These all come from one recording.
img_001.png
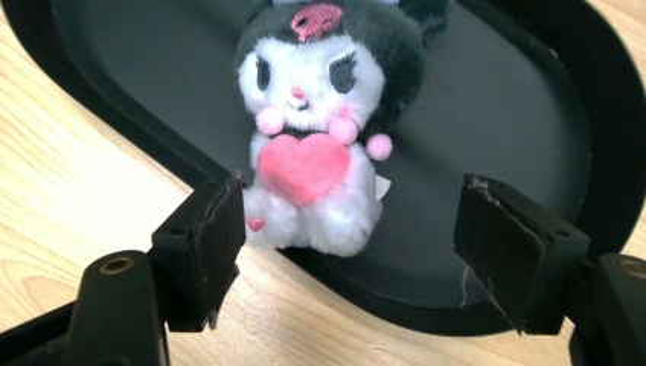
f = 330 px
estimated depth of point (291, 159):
11 centimetres
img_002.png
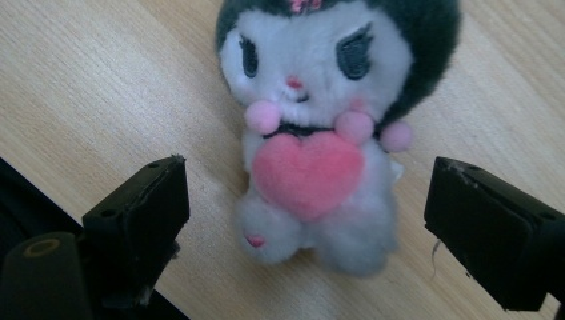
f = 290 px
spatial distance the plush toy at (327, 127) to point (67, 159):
12 centimetres
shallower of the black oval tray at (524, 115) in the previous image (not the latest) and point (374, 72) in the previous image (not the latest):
point (374, 72) in the previous image (not the latest)
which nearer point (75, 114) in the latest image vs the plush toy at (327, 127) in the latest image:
the plush toy at (327, 127) in the latest image
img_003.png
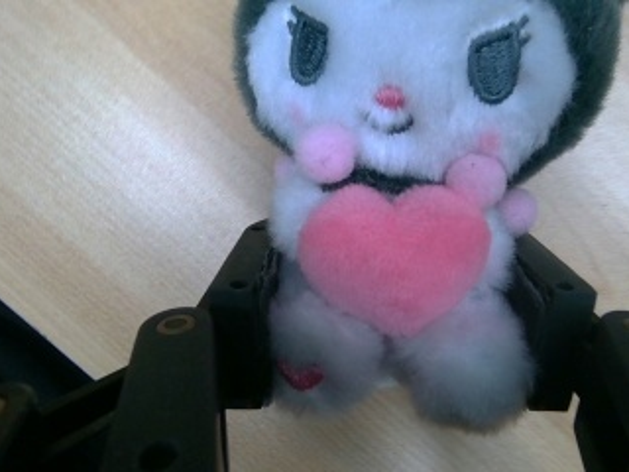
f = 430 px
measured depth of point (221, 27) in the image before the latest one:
9 centimetres
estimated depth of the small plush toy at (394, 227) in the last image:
6 centimetres
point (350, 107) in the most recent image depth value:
6 centimetres
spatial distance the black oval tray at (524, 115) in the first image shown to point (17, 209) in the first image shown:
26 centimetres
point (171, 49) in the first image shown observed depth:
16 centimetres
